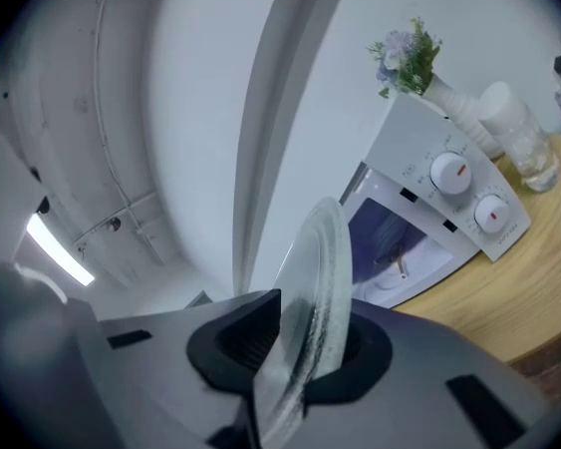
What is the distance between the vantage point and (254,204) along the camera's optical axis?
3.421 feet

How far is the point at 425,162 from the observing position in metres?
0.100

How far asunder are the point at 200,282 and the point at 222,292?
1.644ft

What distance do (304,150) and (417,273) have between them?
646 mm

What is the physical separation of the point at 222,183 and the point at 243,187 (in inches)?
5.10

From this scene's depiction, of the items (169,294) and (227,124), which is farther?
(169,294)

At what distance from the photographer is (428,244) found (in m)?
0.214

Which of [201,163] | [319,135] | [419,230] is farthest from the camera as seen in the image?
[201,163]

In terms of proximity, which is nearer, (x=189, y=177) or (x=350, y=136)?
(x=350, y=136)

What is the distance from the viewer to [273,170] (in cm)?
81.4

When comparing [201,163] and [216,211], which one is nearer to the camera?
[201,163]

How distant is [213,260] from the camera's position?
1752mm

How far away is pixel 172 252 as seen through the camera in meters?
2.724

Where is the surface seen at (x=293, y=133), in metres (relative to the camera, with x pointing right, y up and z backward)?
(0.055, 0.430, -0.640)

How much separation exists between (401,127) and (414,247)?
0.286 metres

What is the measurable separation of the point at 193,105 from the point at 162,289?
10.226 ft

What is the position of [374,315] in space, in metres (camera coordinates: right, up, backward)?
(0.048, -0.049, -0.063)

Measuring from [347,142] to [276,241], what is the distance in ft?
2.702

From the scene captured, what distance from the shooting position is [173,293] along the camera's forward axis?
2.418 m

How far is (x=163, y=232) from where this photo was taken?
231.6 centimetres

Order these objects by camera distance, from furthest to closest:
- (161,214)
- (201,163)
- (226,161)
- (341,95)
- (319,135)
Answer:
(161,214)
(201,163)
(226,161)
(319,135)
(341,95)

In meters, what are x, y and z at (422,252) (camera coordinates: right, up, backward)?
(0.283, -0.059, -0.223)

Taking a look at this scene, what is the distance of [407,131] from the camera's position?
0.097 meters
